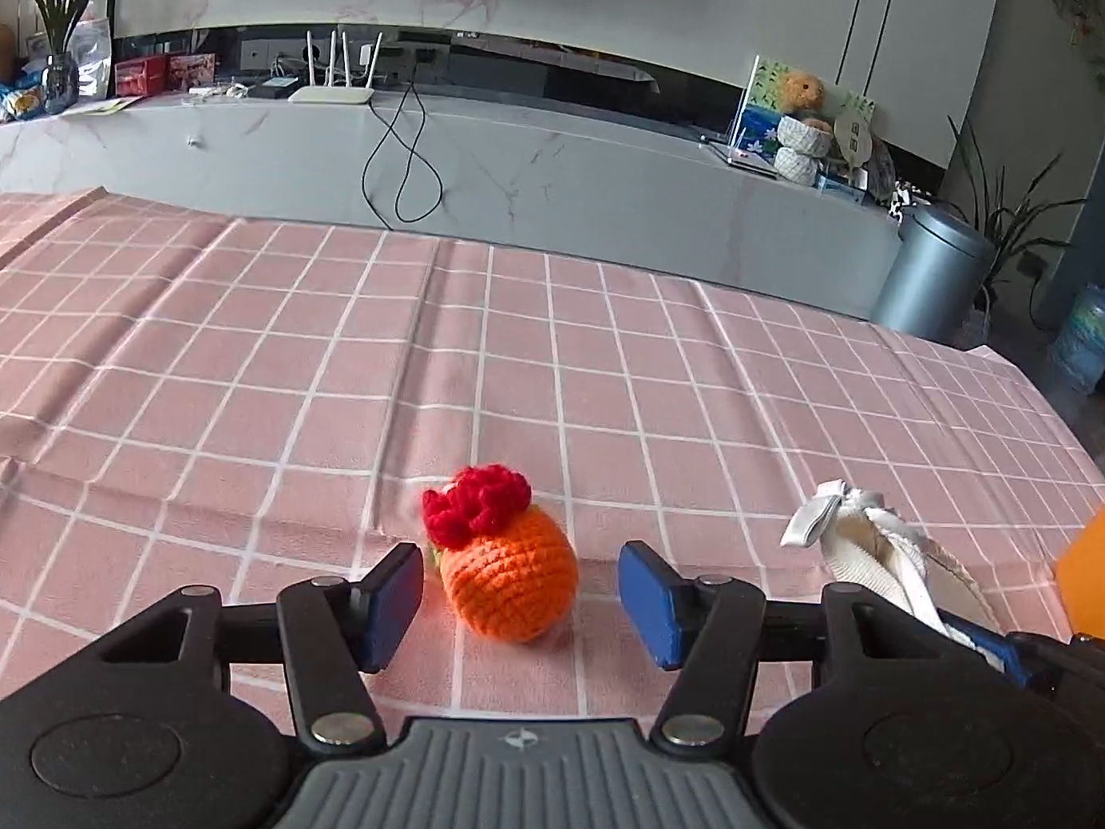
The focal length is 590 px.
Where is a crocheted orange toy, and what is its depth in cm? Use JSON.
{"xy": [508, 587], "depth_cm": 16.3}
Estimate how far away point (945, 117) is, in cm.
129.1
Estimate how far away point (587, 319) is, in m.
0.36
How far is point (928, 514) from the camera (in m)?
0.26
